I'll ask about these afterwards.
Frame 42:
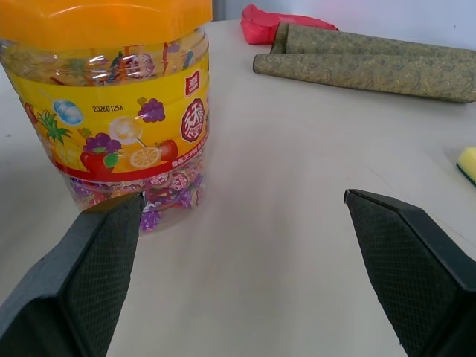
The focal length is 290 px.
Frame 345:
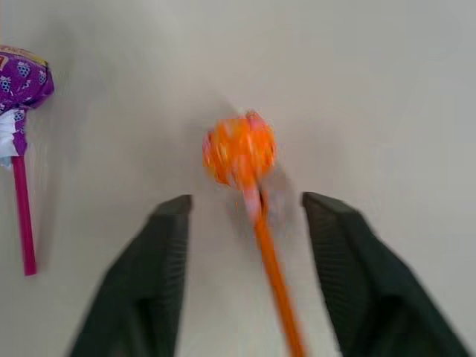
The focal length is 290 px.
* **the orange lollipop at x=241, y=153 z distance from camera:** 10 centimetres
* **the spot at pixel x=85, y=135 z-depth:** 13 centimetres
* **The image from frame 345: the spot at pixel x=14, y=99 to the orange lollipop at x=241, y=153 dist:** 10 centimetres
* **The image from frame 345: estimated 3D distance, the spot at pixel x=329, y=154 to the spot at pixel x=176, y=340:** 8 centimetres
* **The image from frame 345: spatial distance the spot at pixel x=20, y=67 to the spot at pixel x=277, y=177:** 11 centimetres
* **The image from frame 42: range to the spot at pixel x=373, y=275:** 8 centimetres
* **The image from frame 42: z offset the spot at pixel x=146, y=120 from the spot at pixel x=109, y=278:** 11 centimetres
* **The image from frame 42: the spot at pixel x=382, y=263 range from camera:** 8 centimetres
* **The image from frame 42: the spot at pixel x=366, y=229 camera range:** 9 centimetres
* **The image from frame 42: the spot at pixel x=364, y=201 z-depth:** 9 centimetres
